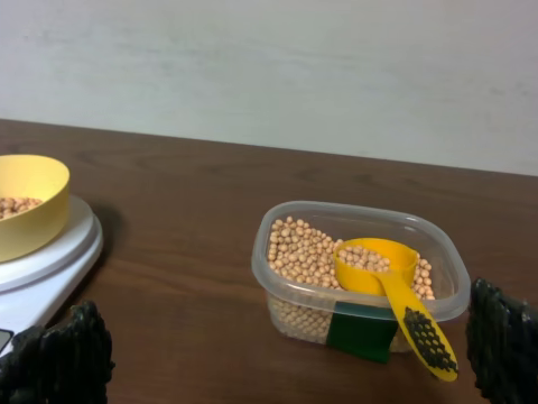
Operator: What's the remaining forward stroke to the bowl at <16, 175>?
A. 12.3 cm
B. 17.5 cm
C. 25.0 cm
Robot: C
Operator: How much space is there between your fingertips and the yellow scoop at <382, 284>?
A. 36.0 cm
B. 17.3 cm
Robot: B
Operator: In this wrist-cam shot, is the bowl at <16, 175> right of the fingers?
A. Yes
B. No
Robot: B
